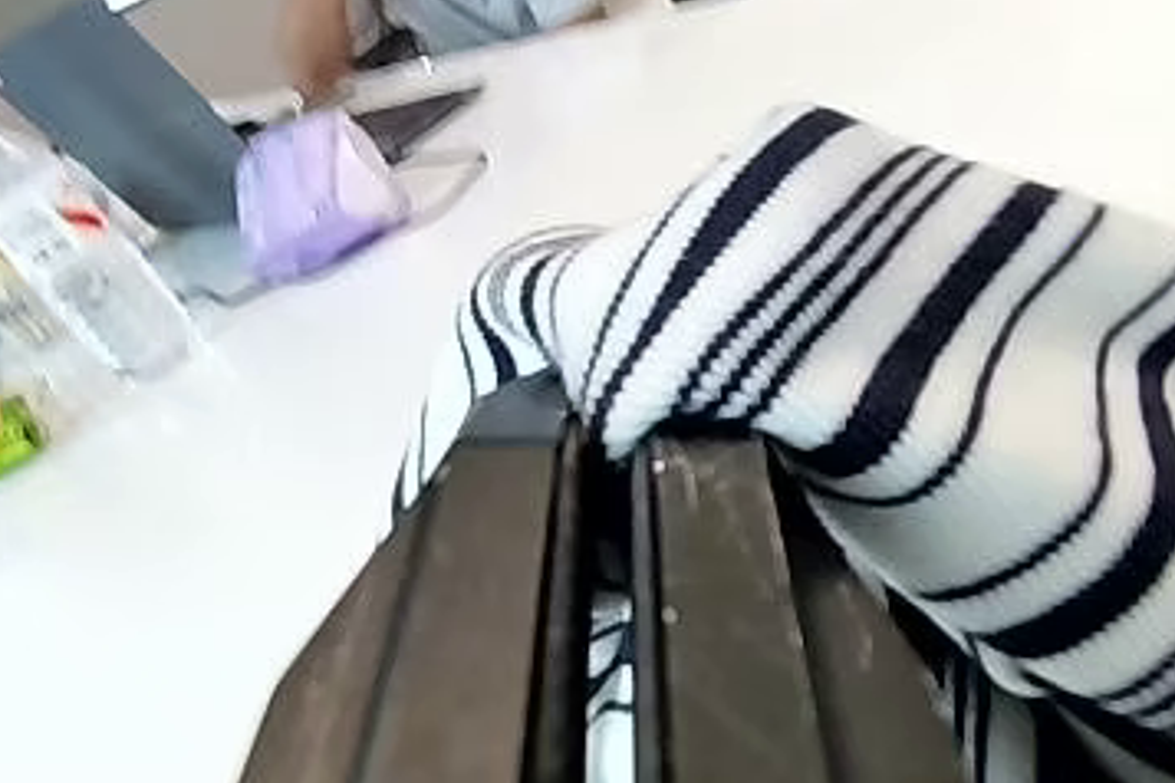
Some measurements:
Input: To push the laptop out of the shot without it ever being centred, should the camera turn right or left?
Output: Right
Input: Where would you grab the laptop, its left or right side, to pull it in toward the middle of the image?
Output: Right
